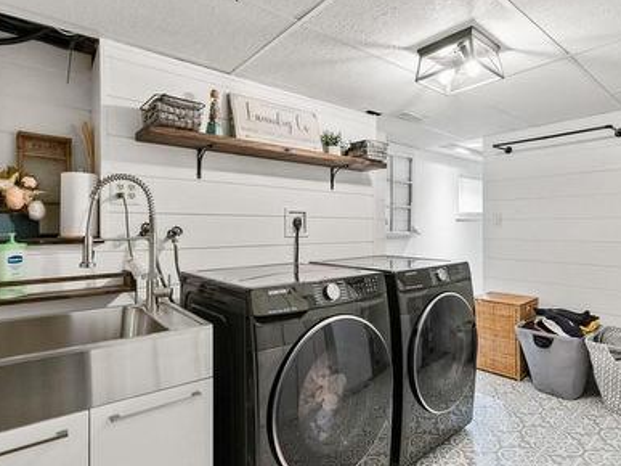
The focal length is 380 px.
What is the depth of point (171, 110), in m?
1.815
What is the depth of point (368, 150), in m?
2.656
